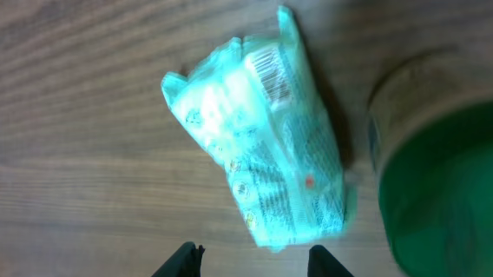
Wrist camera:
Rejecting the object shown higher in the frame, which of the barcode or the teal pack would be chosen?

the teal pack

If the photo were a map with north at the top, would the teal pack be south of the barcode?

yes

